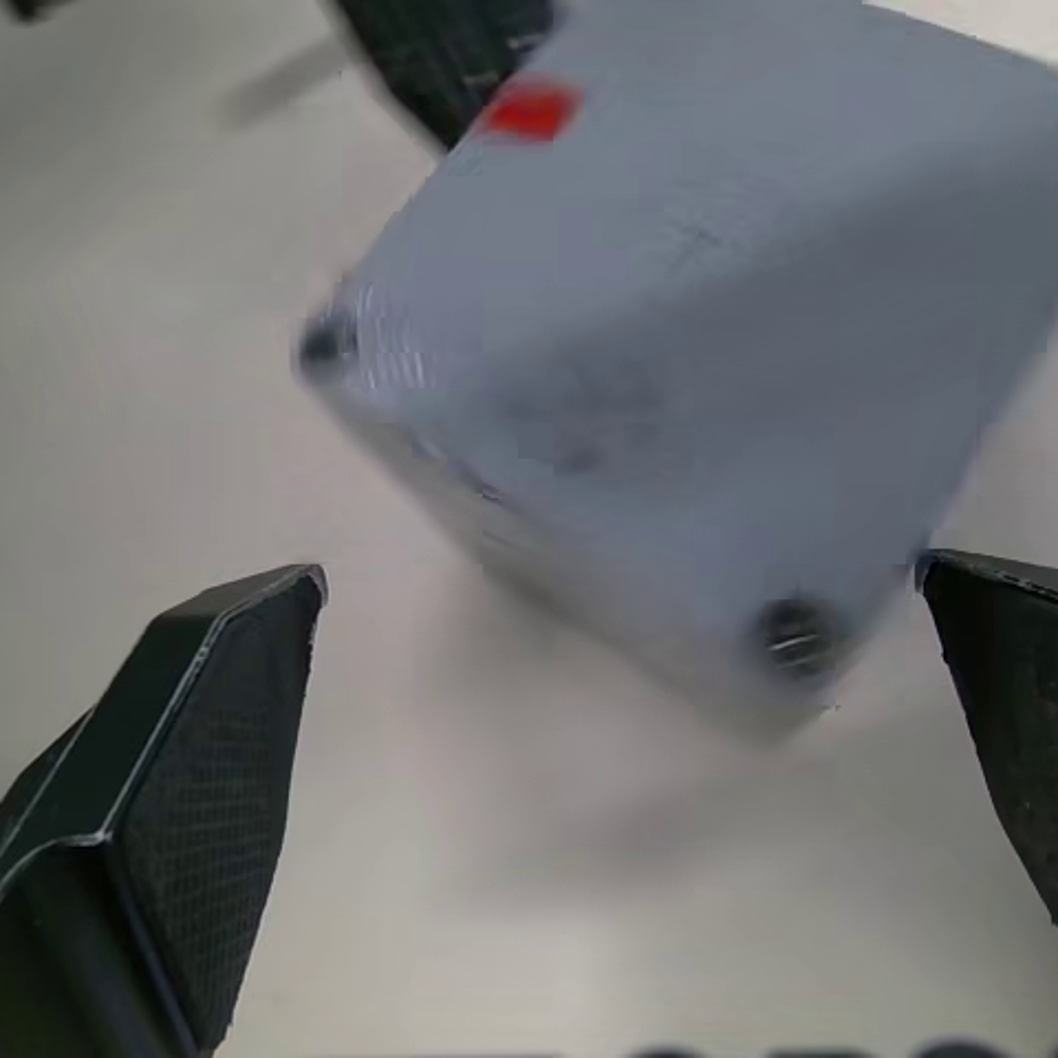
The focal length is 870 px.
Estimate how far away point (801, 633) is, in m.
0.09
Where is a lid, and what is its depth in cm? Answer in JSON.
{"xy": [730, 353], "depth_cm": 10.1}
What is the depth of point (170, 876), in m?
0.06
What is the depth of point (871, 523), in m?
0.09
